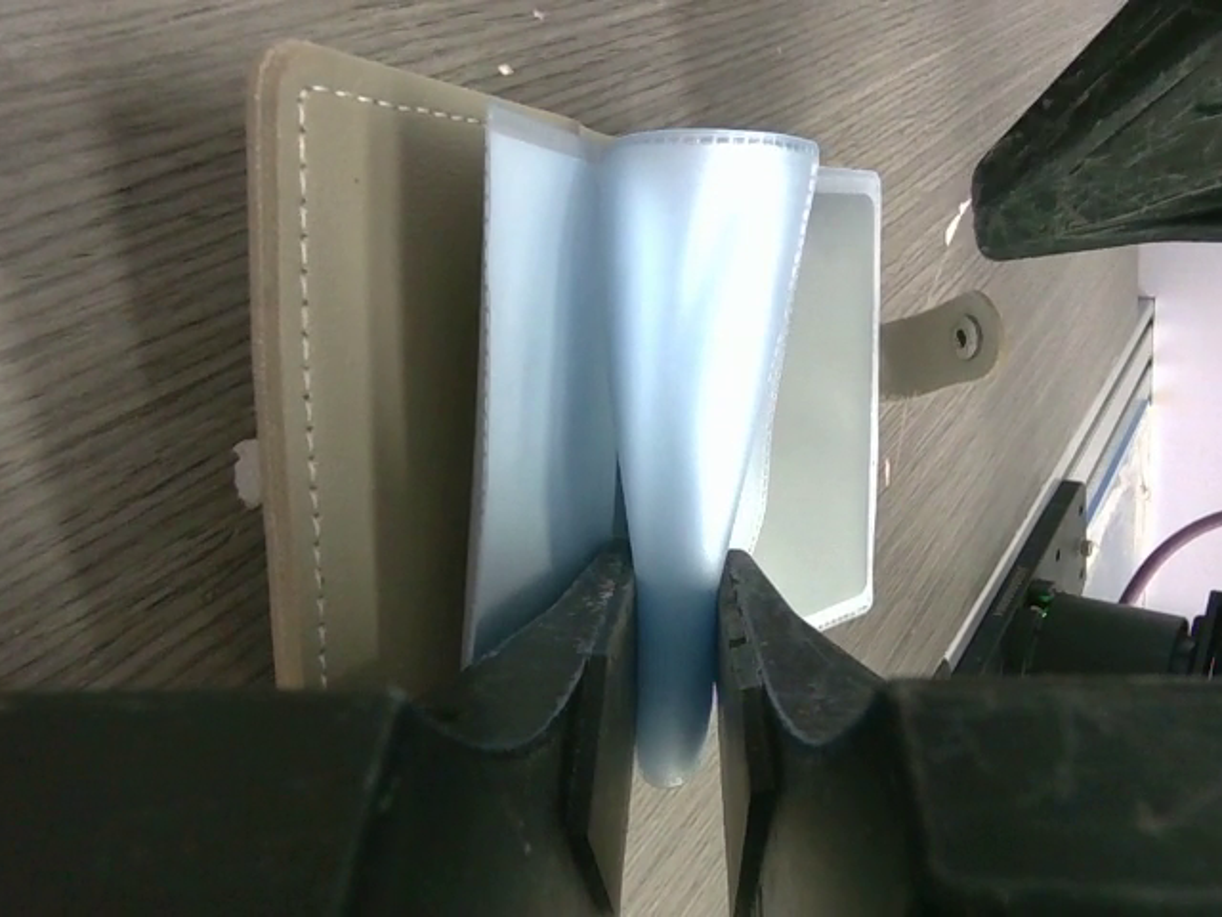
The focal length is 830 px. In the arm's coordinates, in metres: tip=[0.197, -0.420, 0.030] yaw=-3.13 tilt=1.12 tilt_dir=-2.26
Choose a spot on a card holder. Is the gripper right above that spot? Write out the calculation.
Card holder: at (285, 383)
Going straight down, the gripper lands at: (620, 553)
Error right in the image ≈ -0.071 m
Error up in the image ≈ 0.033 m
Image right, in the arm's axes = (cos(yaw), sin(yaw)) = (cos(-3.13), sin(-3.13)) = (-1.000, -0.012)
Image up, in the arm's axes = (-sin(yaw), cos(yaw)) = (0.012, -1.000)
Move = error right * image right + error up * image up = -0.071 * (-1.000, -0.012) + 0.033 * (0.012, -1.000) = (0.071, -0.032) m
Goal = tip + move = (0.197, -0.420) + (0.071, -0.032) = (0.268, -0.452) m
Distance to move = sqrt(0.071^2 + (-0.032)^2) = 0.078 m
Lined up (within 0.02 m)? 0.078 >= 0.02, so no
